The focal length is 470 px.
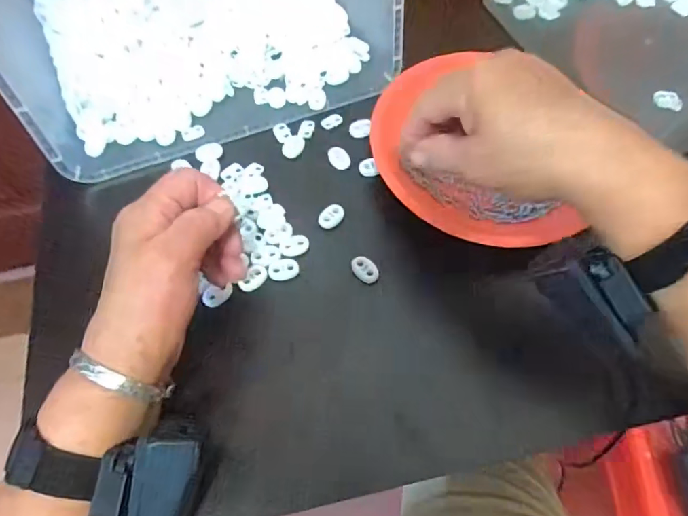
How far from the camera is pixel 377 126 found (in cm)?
37.7

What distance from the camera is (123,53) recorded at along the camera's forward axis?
0.395 meters

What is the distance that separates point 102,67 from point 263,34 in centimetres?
14.3

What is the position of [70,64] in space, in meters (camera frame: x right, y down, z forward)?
(-0.228, -0.161, 0.388)

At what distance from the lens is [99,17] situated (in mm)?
388

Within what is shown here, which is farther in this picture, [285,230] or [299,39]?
[299,39]

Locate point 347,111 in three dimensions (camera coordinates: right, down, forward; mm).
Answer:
(3, -131, 417)

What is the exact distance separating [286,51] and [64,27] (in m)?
0.183

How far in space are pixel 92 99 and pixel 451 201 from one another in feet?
1.032

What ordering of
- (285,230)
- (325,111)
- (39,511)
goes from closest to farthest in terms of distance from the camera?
(39,511), (285,230), (325,111)

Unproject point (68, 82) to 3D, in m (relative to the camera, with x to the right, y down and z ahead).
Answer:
(-0.230, -0.147, 0.390)

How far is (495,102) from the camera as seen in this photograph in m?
0.239

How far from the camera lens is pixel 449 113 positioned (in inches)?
10.49

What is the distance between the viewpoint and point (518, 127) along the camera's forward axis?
23.1 cm

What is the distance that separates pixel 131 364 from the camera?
0.234 meters

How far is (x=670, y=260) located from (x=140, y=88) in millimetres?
402

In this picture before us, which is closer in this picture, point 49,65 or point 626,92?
point 49,65

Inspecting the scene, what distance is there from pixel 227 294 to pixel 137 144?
0.159 m

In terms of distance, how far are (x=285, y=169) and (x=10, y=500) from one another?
27.6cm

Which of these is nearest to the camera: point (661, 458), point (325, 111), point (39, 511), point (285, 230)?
point (39, 511)

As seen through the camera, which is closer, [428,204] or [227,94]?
[428,204]

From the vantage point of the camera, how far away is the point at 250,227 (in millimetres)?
359

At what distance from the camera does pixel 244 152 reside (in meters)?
0.397
